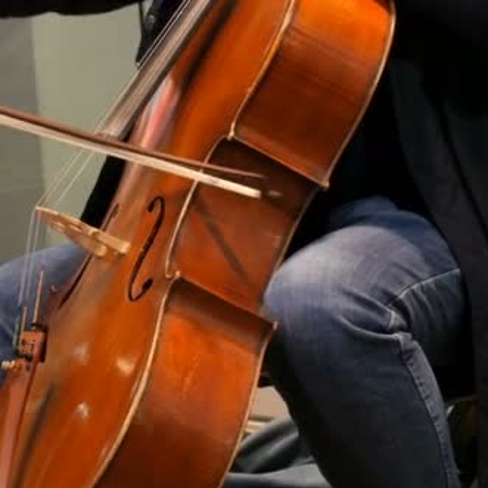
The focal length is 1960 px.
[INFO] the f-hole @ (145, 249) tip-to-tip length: 0.13 m
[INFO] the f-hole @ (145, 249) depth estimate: 2.36 m
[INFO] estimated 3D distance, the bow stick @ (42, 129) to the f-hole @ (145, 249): 0.19 m
